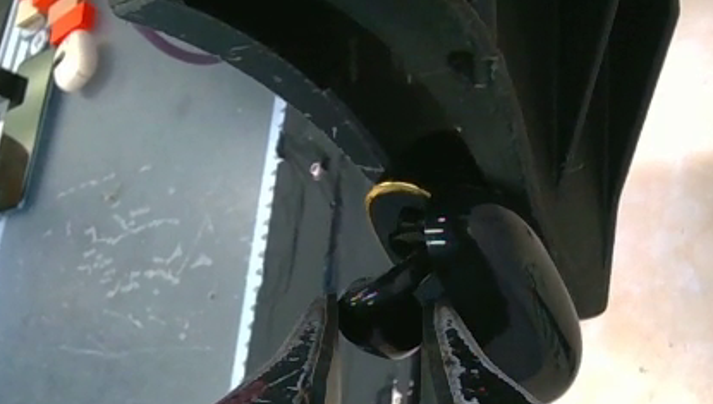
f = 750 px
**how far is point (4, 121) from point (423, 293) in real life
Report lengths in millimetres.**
They're about 729 millimetres apart.

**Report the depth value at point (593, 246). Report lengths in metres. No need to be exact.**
It's roughly 0.17 metres from the lens.

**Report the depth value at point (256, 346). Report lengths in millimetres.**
435 millimetres from the camera.

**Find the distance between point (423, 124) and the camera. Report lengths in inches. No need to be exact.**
Depth: 7 inches.

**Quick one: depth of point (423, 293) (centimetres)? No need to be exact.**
About 14 centimetres from the camera.

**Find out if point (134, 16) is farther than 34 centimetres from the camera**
No

